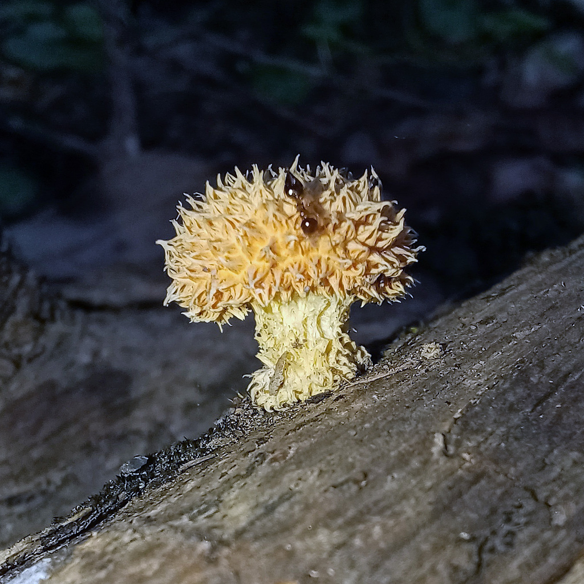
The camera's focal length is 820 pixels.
Check: the mushroom at (290, 268) nearer than 6.2 cm to camera?
Answer:
No
Is it more than 4.8 cm from the camera to the point at (510, 436)?
Answer:
Yes
Quick one: depth of the point at (245, 200)?
Answer:
10 cm
What depth does the camera see the point at (353, 254) at?
Answer:
10 cm
